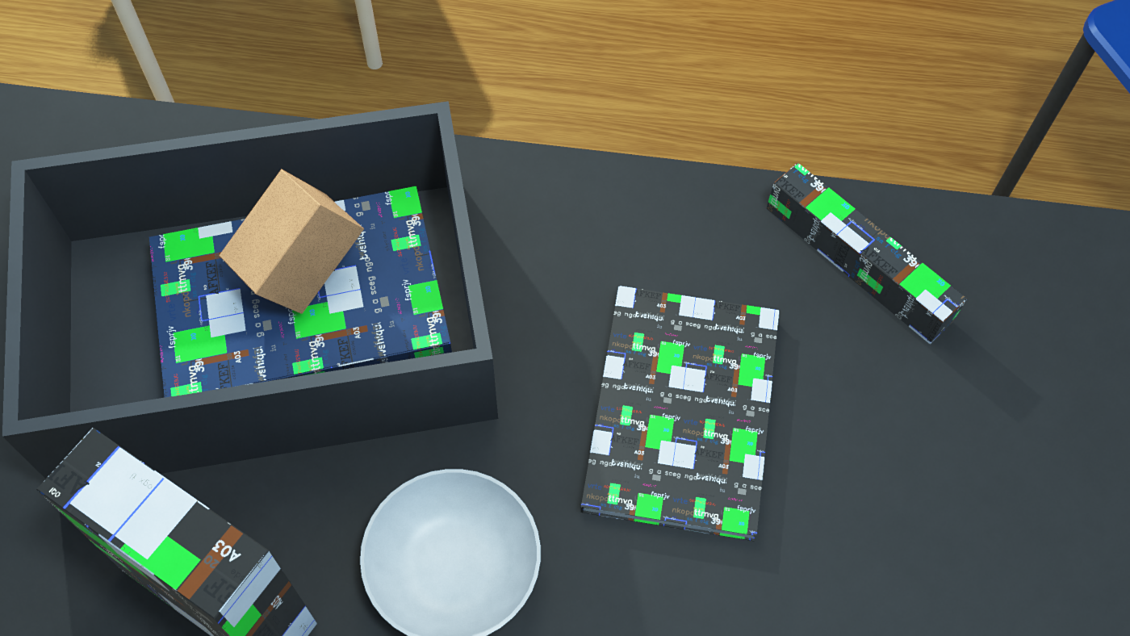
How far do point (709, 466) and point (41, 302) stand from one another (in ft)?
1.923

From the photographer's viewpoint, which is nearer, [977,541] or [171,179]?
[977,541]

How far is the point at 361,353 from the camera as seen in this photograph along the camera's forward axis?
1.070 metres

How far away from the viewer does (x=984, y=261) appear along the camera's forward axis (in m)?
1.166

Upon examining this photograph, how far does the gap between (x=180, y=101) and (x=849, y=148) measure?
4.030 ft

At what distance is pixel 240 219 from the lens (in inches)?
44.62

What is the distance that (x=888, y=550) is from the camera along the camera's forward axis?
1032 mm

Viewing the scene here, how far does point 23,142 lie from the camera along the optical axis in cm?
121.8

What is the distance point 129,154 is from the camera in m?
1.067

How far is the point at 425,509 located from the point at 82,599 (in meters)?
0.287

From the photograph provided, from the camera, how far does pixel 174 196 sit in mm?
1129

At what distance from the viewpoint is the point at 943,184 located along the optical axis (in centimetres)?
219.7

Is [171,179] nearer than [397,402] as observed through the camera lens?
No

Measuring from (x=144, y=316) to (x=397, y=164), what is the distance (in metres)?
0.270

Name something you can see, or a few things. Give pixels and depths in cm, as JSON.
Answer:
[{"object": "box", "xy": [174, 543], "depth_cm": 82.7}, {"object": "book", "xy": [683, 414], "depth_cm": 107.2}]

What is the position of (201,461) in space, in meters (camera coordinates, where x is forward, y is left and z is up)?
(1.049, 0.310, -0.122)

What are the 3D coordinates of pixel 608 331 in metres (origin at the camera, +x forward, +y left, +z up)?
(1.126, -0.040, -0.012)

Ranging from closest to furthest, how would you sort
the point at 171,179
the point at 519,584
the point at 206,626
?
the point at 206,626 → the point at 519,584 → the point at 171,179
